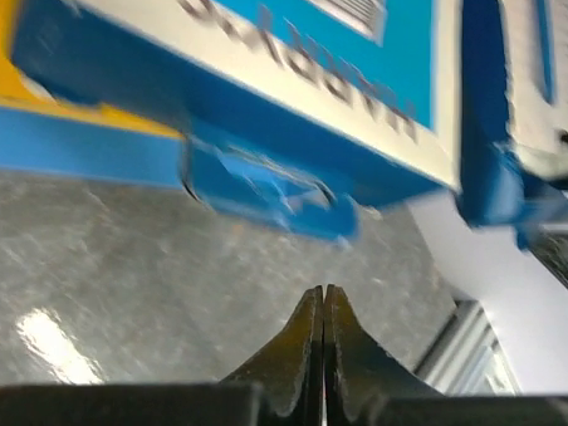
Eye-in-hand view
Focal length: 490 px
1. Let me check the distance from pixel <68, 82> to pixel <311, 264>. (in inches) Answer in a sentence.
Between pixel <68, 82> and pixel <311, 264>, the distance is 16.3 in.
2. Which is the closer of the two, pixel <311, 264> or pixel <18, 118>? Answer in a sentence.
Pixel <311, 264> and pixel <18, 118> differ in depth, and the closer of them is pixel <18, 118>.
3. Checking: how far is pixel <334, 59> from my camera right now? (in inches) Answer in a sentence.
From the lens, pixel <334, 59> is about 4.8 in away.
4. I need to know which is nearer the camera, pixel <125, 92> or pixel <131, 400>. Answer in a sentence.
For pixel <125, 92> versus pixel <131, 400>, closer to the camera is pixel <131, 400>.
